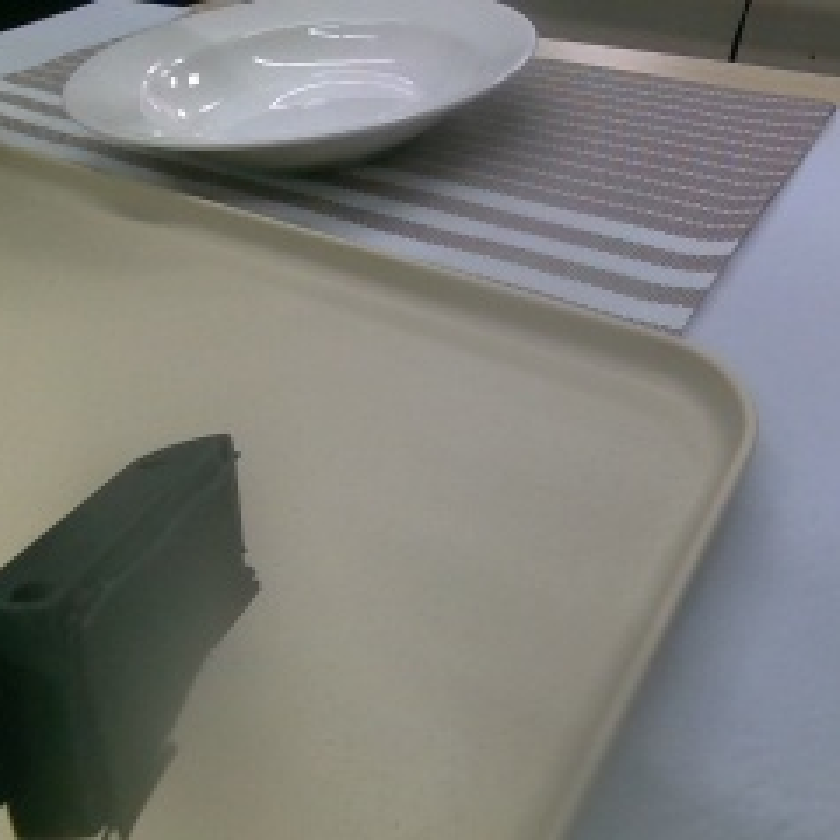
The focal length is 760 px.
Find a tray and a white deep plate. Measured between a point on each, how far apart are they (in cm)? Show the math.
Tray: at (26, 316), depth ≈ 25.0 cm
White deep plate: at (278, 82), depth ≈ 39.5 cm
Gap in the image plane ≈ 14.8 cm
Depth gap = 39.5 − 25.0 = 14.5 cm
Straight-line distance = √(gap in the image plane² + depth gap²) = √(14.8² + 14.5²) = 20.7 cm
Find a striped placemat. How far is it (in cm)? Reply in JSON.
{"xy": [582, 190], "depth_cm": 29.7}
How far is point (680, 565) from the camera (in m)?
0.16
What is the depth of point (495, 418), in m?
0.20
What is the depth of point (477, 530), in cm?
17.6
